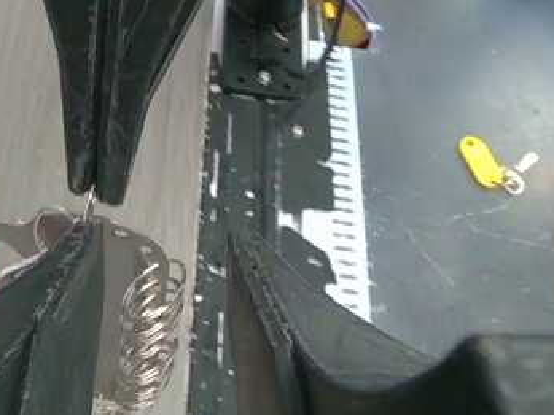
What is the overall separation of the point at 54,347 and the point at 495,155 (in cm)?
57.2

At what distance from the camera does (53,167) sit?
0.498 metres

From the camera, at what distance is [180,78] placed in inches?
22.29

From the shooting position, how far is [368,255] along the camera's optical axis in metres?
0.538

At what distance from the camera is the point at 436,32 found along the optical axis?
0.670 metres

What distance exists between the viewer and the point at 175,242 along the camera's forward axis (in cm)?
50.0

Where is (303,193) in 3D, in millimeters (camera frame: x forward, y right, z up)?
(546, 19, 12)

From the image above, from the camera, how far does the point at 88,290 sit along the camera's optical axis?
122mm

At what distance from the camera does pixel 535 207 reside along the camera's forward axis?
60.1 centimetres

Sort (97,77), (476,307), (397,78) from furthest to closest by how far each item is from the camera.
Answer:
(397,78) → (476,307) → (97,77)

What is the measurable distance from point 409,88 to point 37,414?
582 mm

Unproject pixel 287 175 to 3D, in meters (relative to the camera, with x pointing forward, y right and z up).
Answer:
(0.550, 0.006, 0.026)

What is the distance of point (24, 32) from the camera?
54.5cm

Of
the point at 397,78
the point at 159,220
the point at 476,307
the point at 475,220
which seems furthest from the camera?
the point at 397,78

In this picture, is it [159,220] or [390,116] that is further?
[390,116]

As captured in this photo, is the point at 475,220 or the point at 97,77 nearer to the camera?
the point at 97,77

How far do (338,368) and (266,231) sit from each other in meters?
0.451

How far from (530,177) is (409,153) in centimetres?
10.6

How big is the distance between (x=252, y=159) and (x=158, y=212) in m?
0.090

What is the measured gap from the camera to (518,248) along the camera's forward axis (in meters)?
0.577

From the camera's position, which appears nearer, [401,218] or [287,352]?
[287,352]

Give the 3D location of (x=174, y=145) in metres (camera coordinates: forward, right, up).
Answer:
(0.536, -0.082, 0.049)

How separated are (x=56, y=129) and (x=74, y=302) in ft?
1.441
